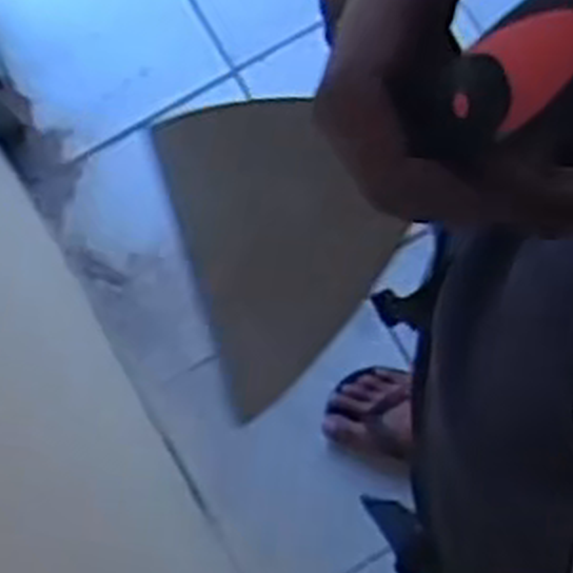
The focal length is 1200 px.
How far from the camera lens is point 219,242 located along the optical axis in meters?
0.346

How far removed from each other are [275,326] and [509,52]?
11.8cm

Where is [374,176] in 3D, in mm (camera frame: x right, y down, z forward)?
(20, -26, 276)

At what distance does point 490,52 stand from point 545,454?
0.619 ft

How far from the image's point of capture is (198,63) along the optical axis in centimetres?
153.6

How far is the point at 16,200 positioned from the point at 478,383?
1.085 meters

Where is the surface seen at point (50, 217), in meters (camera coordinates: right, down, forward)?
(-0.298, -0.087, 1.502)

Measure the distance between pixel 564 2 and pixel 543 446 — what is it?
20.4cm

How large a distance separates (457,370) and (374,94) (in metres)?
0.210

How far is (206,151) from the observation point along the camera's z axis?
1.149ft

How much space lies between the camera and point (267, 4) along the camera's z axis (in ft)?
5.055

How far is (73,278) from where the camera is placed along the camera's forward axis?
4.830 ft

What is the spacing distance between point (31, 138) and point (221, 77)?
0.846 feet

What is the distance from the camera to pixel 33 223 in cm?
145.5

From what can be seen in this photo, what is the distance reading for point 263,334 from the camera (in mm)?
342

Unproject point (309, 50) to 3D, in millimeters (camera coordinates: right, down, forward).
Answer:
(30, -309, 1551)

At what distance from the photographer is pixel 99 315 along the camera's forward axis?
147.3cm

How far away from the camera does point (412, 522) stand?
72.6 centimetres
